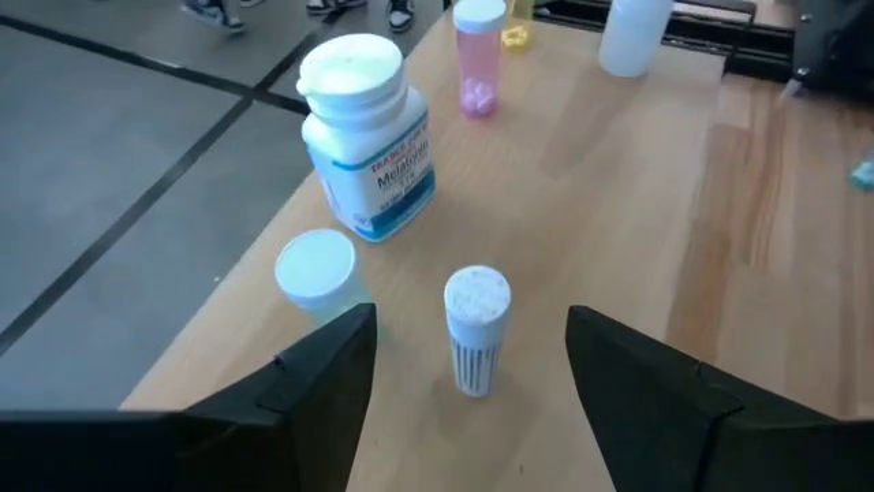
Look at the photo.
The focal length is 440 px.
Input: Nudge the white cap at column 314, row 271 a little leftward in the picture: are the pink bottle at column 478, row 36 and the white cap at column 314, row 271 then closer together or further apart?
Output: further apart
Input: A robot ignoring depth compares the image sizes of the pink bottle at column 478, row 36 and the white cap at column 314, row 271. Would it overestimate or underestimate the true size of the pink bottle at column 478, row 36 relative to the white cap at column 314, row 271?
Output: underestimate
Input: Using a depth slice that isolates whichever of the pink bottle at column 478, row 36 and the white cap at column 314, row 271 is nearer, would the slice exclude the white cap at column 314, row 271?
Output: no
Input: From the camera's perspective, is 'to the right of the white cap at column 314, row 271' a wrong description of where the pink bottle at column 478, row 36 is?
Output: no
